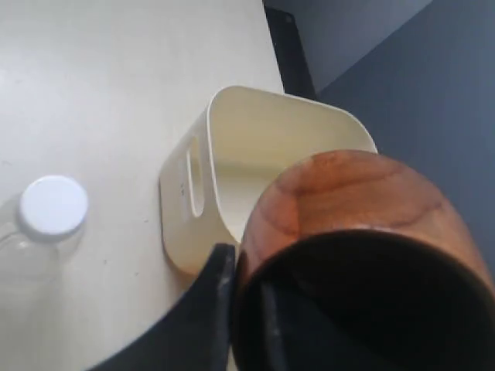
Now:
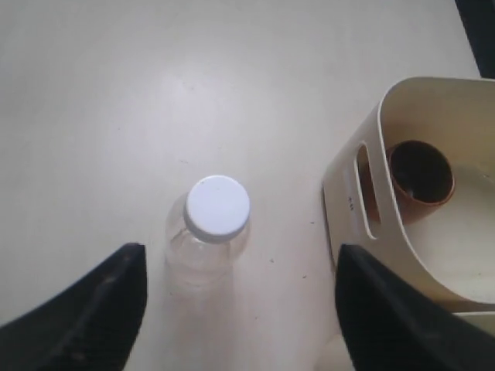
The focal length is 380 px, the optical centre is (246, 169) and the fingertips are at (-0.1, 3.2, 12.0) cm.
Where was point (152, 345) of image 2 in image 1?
out of view
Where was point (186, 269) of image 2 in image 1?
[7, 278]
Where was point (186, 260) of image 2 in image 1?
[9, 268]
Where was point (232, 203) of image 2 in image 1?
[70, 202]
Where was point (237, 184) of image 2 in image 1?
[75, 184]
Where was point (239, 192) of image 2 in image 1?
[77, 191]
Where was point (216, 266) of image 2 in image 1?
[45, 271]
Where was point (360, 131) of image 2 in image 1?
[192, 127]
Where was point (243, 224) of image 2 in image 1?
[81, 222]
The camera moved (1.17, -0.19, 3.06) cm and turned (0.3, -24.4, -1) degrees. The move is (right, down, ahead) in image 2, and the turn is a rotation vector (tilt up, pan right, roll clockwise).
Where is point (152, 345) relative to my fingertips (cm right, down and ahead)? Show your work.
In image 1: out of view, so can't triangulate
Estimated depth ≈ 32.2 cm
Right of the camera ≈ -7.9 cm
Down from the camera ≈ 14.7 cm
From the fingertips = (right, down, depth) − fingertips = (-7.9, 14.7, 32.2) − (-0.1, 3.2, 12.0) = (-7.8, 11.5, 20.2) cm
If I closed now, would that point be between the fingertips? no
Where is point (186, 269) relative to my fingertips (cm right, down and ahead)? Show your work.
In image 1: (7, 278)
Lens distortion: too large to triangulate
Estimated depth ≈ 31.9 cm
Right of the camera = (x − centre x) × depth / focal length = (186 − 246) × 31.9 / 380 = -5.0 cm
Down from the camera = (y − centre y) × depth / focal length = (269 − 169) × 31.9 / 380 = 8.4 cm
From the fingertips = (right, down, depth) − fingertips = (-5.0, 8.4, 31.9) − (-0.1, 3.2, 12.0) = (-4.9, 5.2, 19.9) cm
If I closed now, would that point be between the fingertips? no
